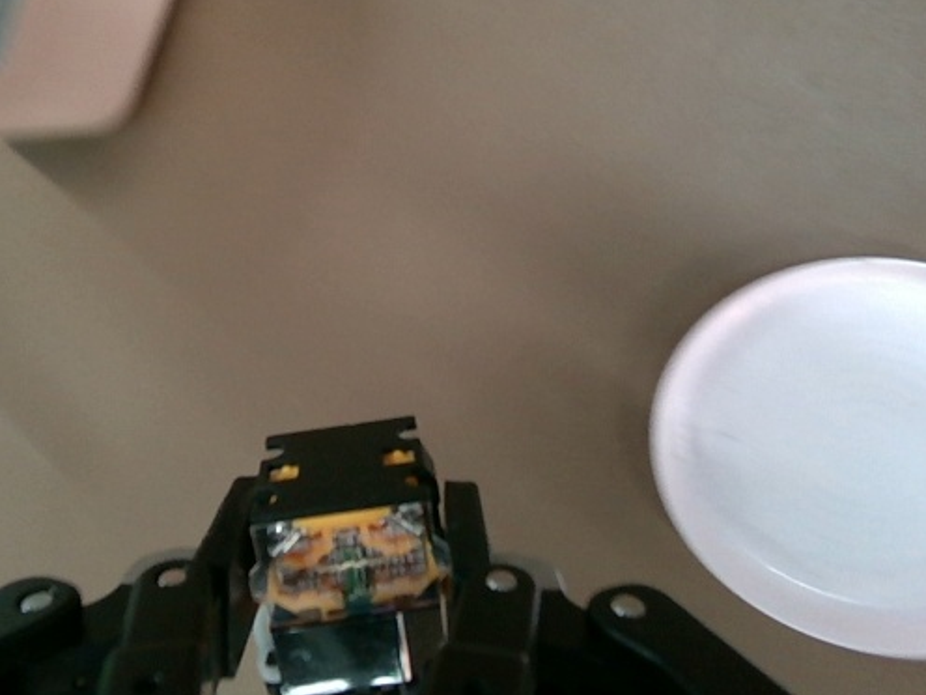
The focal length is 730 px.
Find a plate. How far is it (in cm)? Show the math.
Location: (842, 454)
Opposite edges: (825, 260), (825, 641)
Apparent size = 641 − 260 = 381 px
Physical size ≈ 18.1 cm
Depth = focal length × physical size ÷ apparent size = 730 × 18.1 ÷ 381 = 34.7 cm
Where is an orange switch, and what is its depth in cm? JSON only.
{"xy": [350, 555], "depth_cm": 13.1}
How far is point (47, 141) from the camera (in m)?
0.547
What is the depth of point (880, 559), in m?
0.335
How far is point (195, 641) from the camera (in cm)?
9.7
